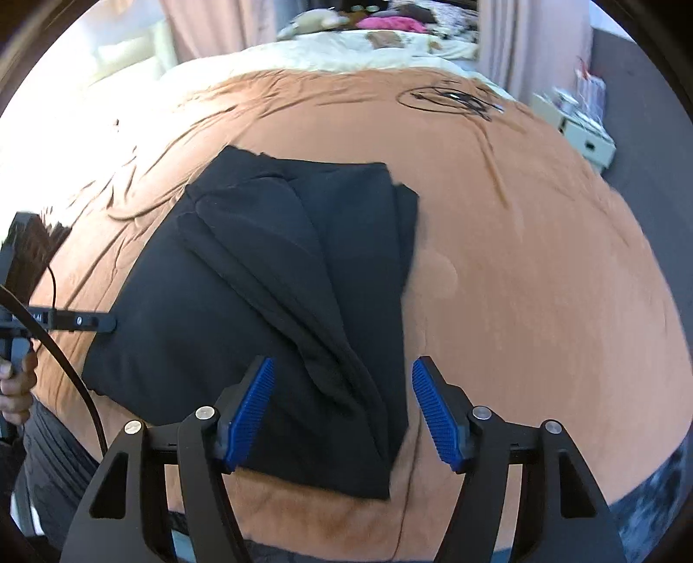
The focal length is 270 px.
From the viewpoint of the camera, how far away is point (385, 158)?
36.5cm

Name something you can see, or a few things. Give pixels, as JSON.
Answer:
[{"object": "brown bedspread", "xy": [541, 269]}, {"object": "folded black garment", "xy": [243, 303]}]

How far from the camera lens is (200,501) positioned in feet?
0.14

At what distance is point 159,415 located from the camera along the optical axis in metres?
0.18

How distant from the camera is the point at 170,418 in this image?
0.580ft
